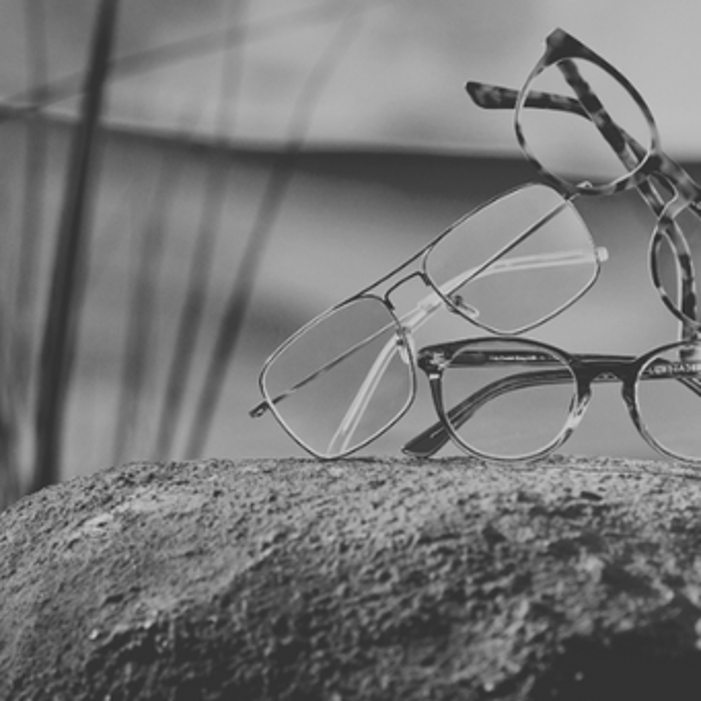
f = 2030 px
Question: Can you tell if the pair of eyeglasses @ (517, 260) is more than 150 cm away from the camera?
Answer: no

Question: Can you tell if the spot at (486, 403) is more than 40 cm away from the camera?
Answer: yes

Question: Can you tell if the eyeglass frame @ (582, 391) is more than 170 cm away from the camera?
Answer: no

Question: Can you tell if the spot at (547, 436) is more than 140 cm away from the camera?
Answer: no

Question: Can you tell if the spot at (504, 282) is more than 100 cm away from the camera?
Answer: no

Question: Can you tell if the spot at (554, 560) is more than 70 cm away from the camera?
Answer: no

